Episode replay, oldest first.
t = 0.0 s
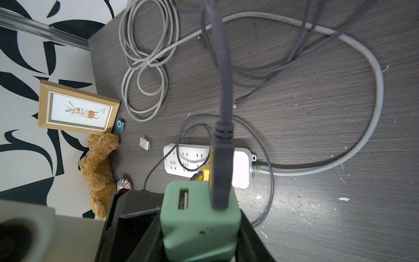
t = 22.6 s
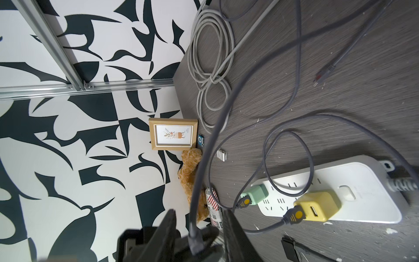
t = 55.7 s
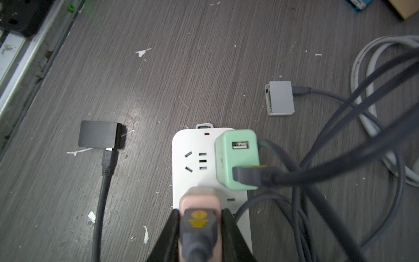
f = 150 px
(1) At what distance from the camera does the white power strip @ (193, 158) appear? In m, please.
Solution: Approximately 0.141m.
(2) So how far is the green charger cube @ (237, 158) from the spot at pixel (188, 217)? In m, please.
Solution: Approximately 0.045m.
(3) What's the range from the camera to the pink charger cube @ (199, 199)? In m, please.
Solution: Approximately 0.088m.
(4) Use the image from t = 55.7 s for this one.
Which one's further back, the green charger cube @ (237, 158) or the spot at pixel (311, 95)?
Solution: The spot at pixel (311, 95).
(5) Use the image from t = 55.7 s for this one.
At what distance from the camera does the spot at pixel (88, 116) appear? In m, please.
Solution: Approximately 0.176m.
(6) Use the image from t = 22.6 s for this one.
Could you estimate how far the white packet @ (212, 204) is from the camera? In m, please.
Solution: Approximately 0.583m.
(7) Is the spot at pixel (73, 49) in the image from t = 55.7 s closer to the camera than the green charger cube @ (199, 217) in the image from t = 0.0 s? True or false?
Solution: False.
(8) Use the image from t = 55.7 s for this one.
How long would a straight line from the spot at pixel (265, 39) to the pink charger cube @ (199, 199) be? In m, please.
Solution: Approximately 0.213m.
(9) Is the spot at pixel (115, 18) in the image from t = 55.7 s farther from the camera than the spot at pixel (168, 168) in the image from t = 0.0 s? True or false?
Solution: False.
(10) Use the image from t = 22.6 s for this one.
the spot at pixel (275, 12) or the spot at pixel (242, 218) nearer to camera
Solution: The spot at pixel (275, 12).
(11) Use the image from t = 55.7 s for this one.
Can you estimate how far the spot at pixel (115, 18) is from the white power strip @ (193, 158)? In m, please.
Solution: Approximately 0.209m.
